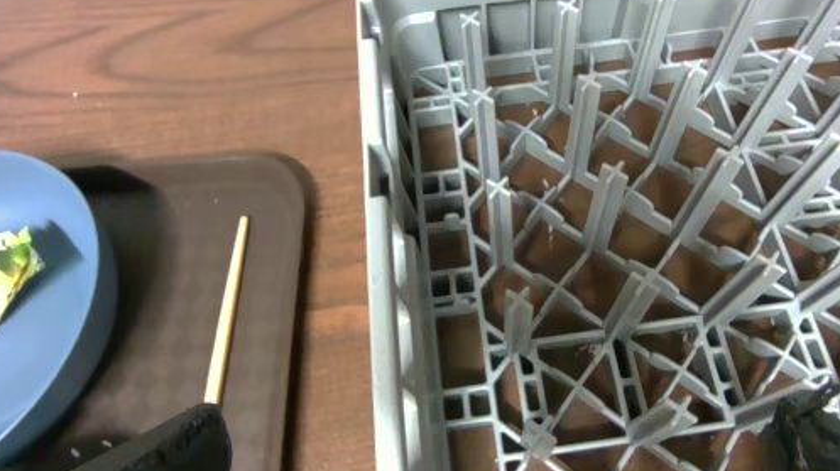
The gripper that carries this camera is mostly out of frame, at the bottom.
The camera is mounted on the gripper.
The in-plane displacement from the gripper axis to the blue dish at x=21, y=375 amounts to 0.264 m left and 0.121 m down.
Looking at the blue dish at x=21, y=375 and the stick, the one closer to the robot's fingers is the stick.
